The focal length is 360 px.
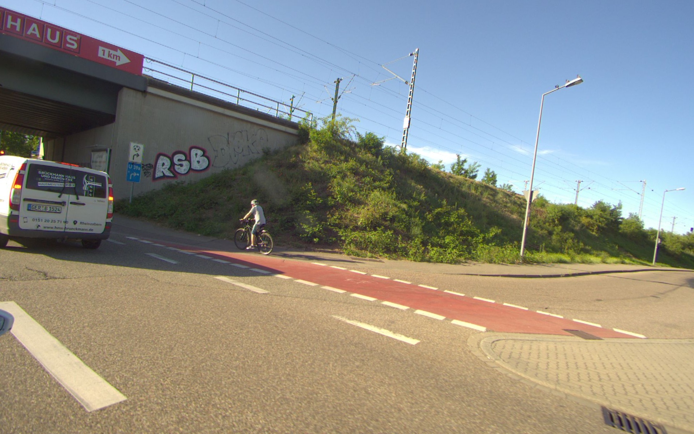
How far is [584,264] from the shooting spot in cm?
2252

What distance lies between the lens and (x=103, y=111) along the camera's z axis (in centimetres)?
1883

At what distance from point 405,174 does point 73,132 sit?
963 inches

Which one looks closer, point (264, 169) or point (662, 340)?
point (662, 340)

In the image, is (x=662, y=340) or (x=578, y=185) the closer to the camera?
(x=662, y=340)

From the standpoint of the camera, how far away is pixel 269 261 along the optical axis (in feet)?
32.9

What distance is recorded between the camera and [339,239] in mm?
14996

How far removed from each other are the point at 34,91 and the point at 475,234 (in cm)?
2377

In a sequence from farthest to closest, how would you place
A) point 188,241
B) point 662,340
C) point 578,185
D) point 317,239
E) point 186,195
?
point 578,185, point 186,195, point 317,239, point 188,241, point 662,340

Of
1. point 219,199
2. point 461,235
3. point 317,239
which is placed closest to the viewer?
point 317,239

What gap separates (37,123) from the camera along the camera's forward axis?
88.8 feet

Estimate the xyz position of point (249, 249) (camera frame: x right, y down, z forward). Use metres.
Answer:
(-3.34, 0.73, 12.08)

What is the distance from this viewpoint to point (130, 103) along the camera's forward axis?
17.9 m

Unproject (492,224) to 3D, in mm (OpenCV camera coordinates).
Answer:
(10770, -181, 26694)

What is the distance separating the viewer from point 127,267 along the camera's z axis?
22.5 ft

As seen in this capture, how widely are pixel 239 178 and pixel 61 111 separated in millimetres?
12363

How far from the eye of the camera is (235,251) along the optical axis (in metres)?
11.1

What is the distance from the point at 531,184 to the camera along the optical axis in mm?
18043

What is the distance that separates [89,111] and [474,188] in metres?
28.5

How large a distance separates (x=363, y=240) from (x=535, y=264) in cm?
973

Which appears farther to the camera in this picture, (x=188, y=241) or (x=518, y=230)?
(x=518, y=230)

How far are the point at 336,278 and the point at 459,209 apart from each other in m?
18.5

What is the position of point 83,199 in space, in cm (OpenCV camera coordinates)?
(-570, -56, 768)
